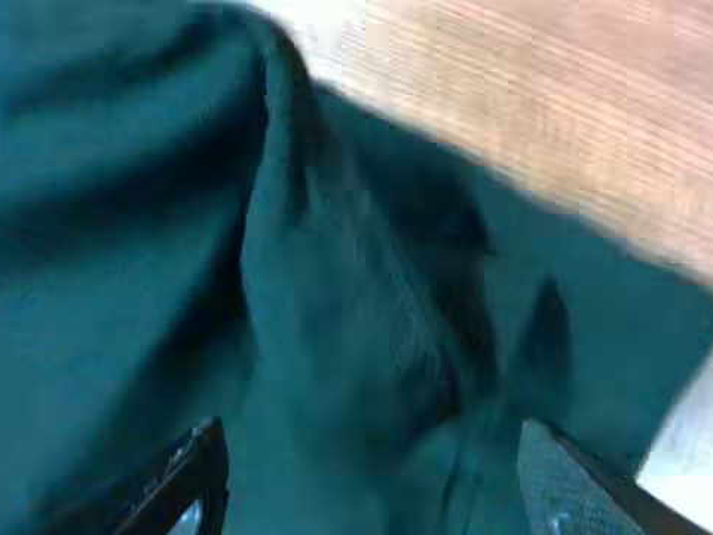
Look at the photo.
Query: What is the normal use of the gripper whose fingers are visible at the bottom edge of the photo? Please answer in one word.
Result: Grasping
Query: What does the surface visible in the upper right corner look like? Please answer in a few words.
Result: Light brown, wood-like surface.
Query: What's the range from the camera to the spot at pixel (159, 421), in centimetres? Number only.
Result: 16.5
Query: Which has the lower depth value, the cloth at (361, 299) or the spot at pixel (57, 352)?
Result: cloth at (361, 299)
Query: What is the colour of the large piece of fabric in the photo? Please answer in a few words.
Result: Dark teal green.
